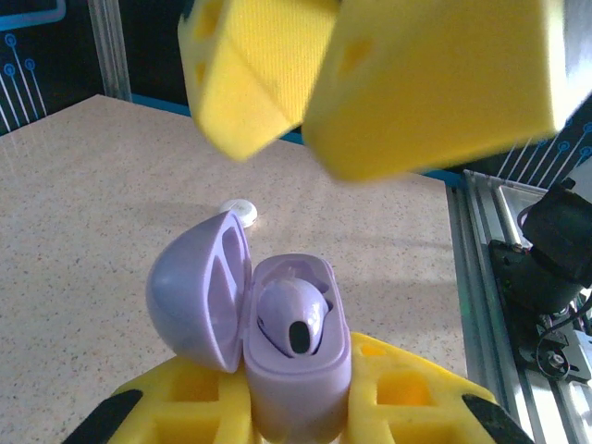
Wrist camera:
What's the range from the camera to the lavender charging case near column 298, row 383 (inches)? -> 2.3 inches
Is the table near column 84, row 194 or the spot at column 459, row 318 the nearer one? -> the spot at column 459, row 318
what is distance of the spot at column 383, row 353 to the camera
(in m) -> 0.073 metres
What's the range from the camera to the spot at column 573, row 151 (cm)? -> 60.4 centimetres
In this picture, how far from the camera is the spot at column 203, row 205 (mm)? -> 492 millimetres
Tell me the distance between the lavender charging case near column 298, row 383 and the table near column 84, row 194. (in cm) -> 50.9 centimetres
